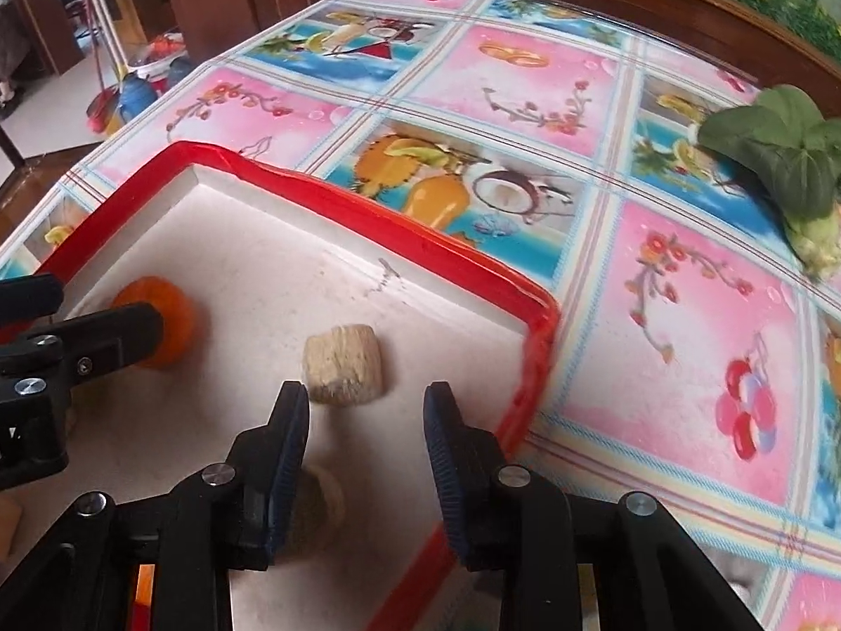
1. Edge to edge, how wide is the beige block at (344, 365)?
2.7cm
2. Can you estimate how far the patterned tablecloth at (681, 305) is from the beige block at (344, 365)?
I'd say 14.8cm.
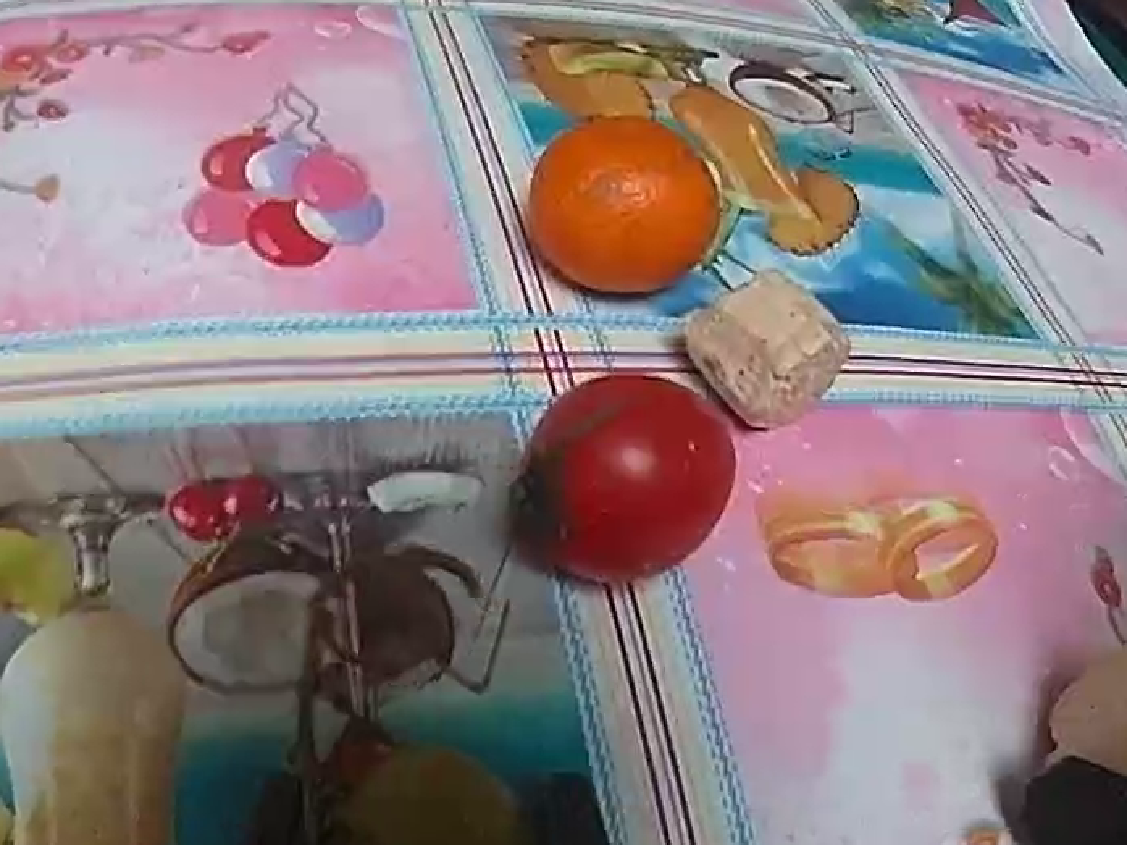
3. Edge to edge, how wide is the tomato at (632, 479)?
2.9cm
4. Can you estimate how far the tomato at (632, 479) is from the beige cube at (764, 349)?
I'd say 4.7cm.
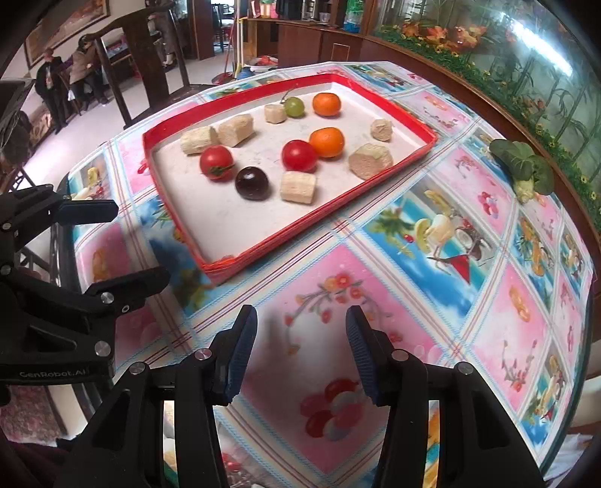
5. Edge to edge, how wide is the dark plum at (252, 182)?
2.8cm
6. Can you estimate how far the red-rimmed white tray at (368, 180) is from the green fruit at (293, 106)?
I'd say 14.7cm.
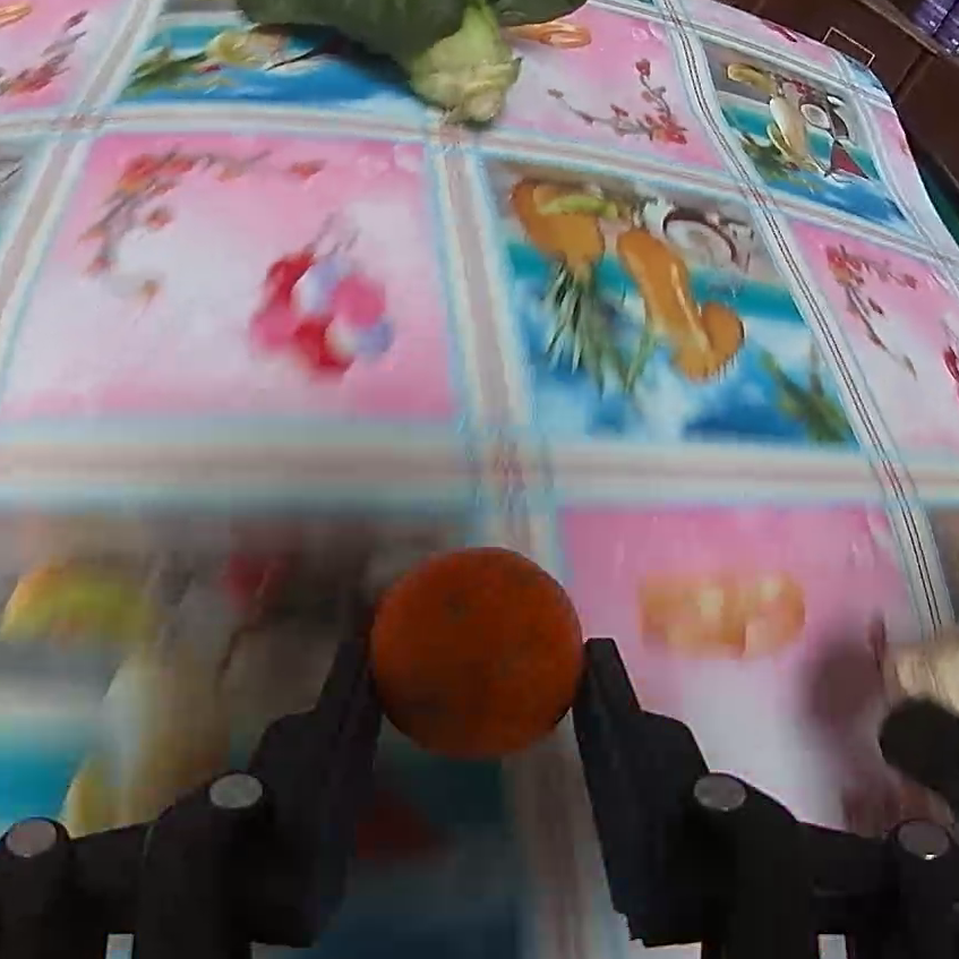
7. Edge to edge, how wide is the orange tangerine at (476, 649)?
3.4cm
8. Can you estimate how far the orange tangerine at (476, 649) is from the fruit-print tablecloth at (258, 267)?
I'd say 13.5cm.
